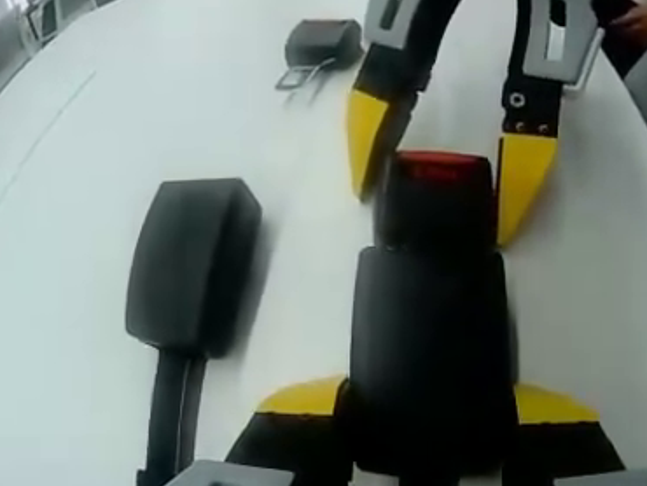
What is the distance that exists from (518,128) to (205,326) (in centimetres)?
13.9

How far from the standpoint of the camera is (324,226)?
6.65 inches

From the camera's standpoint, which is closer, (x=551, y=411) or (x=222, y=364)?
(x=551, y=411)

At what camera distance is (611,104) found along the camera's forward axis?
0.588ft

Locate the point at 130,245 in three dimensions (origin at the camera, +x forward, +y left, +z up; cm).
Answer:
(18.9, 11.1, -0.4)

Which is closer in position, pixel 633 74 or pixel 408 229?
pixel 408 229

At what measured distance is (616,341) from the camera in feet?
0.356

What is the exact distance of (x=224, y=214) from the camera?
14.9 cm

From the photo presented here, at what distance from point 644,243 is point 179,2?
2.076 ft

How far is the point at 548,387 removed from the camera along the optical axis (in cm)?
10.9

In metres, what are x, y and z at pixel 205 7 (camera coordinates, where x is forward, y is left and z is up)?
(0.404, 0.178, 0.298)

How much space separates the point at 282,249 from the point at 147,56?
327 millimetres

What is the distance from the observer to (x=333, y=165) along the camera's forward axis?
0.622 feet

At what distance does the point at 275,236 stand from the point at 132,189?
0.380ft

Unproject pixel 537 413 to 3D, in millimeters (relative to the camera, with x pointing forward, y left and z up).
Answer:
(78, -53, -47)

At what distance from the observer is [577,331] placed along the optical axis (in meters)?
0.116

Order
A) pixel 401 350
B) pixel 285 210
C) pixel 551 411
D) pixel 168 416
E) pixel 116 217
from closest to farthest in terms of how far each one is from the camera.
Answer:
pixel 551 411 → pixel 401 350 → pixel 168 416 → pixel 285 210 → pixel 116 217

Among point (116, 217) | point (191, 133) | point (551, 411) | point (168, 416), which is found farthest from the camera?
point (191, 133)

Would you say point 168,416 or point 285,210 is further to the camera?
point 285,210

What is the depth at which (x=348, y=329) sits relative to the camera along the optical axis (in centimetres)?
14.0

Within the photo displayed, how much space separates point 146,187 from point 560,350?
0.235 metres

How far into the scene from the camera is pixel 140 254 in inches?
5.72

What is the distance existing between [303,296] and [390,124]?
3.28 inches
